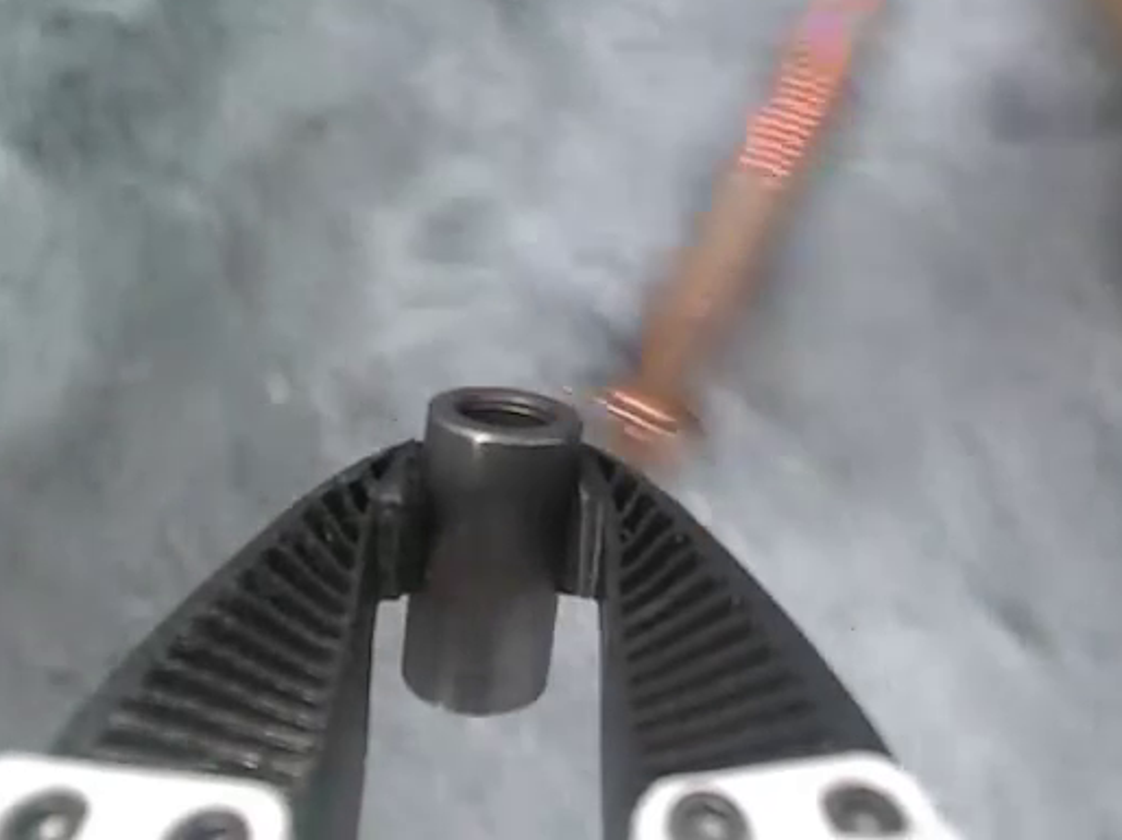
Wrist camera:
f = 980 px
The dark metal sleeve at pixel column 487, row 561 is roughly seventeen millimetres across.
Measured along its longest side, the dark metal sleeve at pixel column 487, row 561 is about forty millimetres.
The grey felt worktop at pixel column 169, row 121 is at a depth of one hundred forty-eight millimetres.
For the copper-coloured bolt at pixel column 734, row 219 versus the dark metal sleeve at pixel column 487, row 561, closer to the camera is the dark metal sleeve.
